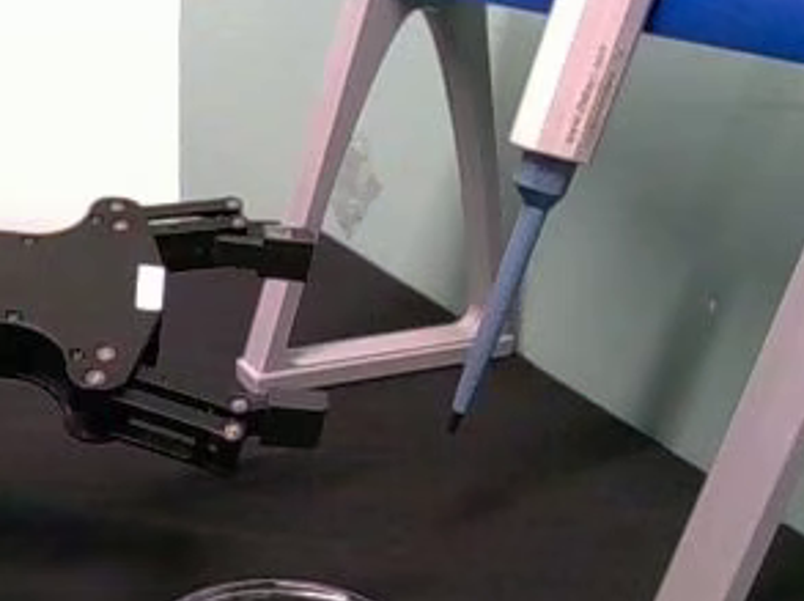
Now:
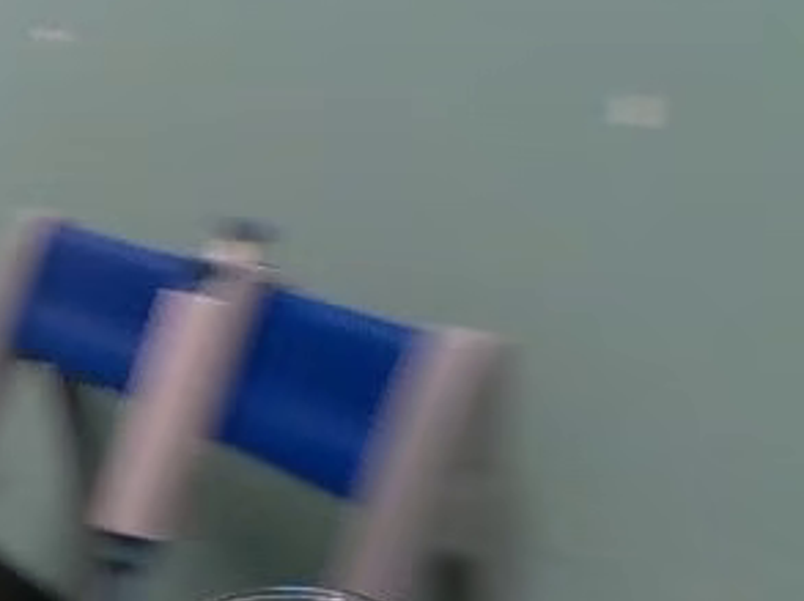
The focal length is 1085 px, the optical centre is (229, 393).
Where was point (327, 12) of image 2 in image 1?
out of view
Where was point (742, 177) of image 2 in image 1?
out of view
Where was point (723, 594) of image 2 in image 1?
out of view
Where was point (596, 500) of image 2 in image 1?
out of view
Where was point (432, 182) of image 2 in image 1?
out of view
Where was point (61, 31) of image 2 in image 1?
out of view
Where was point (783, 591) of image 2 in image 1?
out of view
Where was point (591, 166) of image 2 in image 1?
out of view
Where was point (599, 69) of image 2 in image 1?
out of view
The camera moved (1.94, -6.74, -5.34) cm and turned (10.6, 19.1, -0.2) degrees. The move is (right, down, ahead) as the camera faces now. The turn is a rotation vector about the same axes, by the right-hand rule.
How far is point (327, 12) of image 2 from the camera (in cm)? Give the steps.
In image 1: out of view, so can't triangulate
Estimated depth ≈ 53.0 cm
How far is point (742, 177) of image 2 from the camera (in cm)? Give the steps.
In image 1: out of view, so can't triangulate
Estimated depth ≈ 38.7 cm
